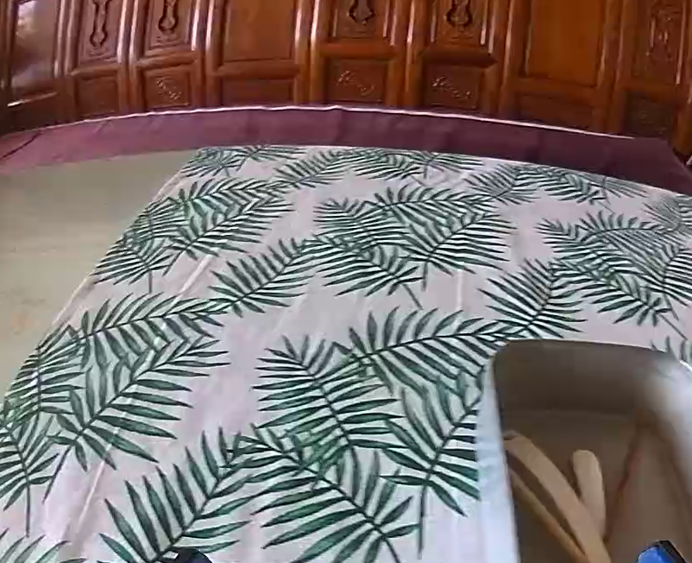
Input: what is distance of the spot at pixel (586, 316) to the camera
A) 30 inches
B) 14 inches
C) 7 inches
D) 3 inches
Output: B
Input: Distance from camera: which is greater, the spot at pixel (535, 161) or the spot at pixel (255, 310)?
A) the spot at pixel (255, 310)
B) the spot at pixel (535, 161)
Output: B
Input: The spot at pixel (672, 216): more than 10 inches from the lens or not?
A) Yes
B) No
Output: A
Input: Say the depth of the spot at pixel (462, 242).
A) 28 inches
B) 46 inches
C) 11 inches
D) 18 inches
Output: D
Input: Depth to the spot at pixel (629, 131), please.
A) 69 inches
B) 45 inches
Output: B
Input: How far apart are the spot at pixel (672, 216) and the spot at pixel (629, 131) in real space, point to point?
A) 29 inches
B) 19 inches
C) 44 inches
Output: A
